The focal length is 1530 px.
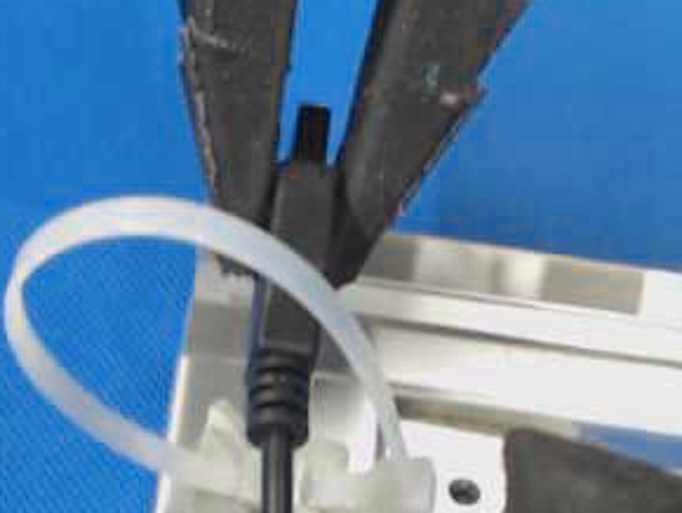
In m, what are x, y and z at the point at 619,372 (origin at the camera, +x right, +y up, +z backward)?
(0.037, -0.016, -0.207)

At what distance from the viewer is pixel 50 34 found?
0.27m

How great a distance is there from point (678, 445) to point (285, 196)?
0.232 feet

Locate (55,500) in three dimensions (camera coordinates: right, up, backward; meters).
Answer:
(-0.041, -0.034, -0.214)

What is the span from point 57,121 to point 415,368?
3.42 inches

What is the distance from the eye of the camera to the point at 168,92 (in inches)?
10.32

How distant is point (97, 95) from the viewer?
0.854 feet

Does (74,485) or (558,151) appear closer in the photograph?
(74,485)

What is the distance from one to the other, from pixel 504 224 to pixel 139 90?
0.215ft

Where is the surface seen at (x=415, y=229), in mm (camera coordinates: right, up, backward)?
(12, 4, -250)

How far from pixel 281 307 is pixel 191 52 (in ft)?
0.09

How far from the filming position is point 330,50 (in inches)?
10.73

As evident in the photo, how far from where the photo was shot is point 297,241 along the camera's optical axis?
0.16 metres

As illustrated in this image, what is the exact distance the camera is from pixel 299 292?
0.494 feet

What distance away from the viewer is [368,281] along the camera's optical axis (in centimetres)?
20.6

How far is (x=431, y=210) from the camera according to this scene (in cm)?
25.3

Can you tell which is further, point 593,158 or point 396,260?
point 593,158

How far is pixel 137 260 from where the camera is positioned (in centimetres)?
24.0

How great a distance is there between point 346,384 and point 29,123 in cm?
8.6

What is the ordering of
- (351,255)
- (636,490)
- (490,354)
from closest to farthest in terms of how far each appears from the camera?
1. (636,490)
2. (351,255)
3. (490,354)

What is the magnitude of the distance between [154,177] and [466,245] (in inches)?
2.45

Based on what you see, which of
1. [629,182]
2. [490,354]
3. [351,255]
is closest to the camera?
[351,255]

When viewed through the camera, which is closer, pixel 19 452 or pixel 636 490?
pixel 636 490
